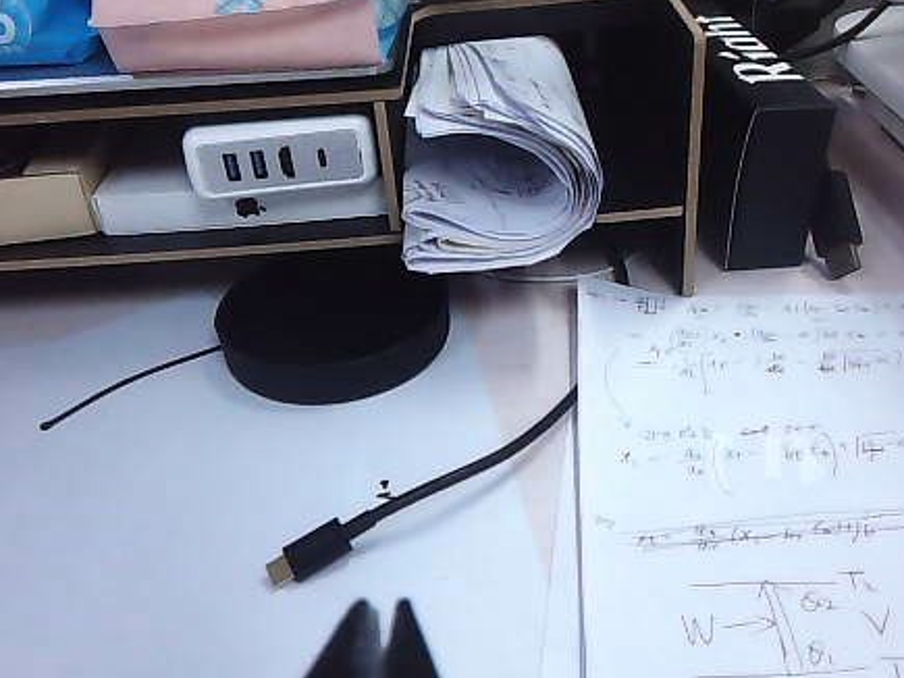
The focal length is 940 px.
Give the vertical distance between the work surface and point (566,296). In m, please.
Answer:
~0.000 m
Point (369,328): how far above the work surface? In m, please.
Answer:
~0.017 m
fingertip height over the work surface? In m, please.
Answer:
~0.157 m
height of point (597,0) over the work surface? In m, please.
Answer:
~0.106 m
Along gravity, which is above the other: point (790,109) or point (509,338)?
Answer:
point (790,109)
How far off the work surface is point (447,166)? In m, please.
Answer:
~0.066 m
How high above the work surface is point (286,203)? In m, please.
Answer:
~0.053 m
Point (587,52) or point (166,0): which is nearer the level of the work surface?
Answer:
point (587,52)
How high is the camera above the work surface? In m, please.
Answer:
~0.236 m
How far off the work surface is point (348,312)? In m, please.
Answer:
~0.016 m
